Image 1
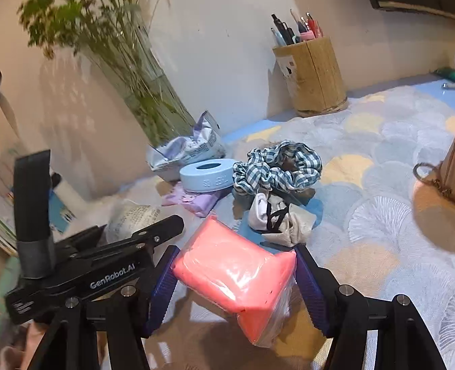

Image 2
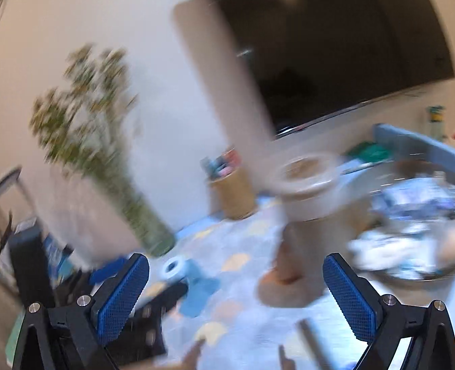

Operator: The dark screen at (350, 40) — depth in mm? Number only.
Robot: 337
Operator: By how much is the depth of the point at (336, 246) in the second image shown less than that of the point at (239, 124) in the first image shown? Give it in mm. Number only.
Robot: 209
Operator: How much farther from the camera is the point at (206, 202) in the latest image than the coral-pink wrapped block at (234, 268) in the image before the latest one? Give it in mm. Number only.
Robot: 473
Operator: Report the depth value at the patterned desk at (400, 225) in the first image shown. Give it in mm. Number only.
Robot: 109
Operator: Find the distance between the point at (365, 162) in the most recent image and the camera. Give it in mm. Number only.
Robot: 459
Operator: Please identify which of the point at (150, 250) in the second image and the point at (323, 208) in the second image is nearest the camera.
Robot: point at (323, 208) in the second image
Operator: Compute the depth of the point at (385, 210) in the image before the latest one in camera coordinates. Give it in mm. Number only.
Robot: 124
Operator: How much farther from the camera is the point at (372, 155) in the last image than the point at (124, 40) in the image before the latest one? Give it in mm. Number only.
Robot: 236
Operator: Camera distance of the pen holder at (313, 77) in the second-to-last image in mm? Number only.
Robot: 242
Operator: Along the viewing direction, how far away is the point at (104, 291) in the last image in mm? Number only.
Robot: 68
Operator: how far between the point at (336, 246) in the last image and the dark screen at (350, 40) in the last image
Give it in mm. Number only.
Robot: 472
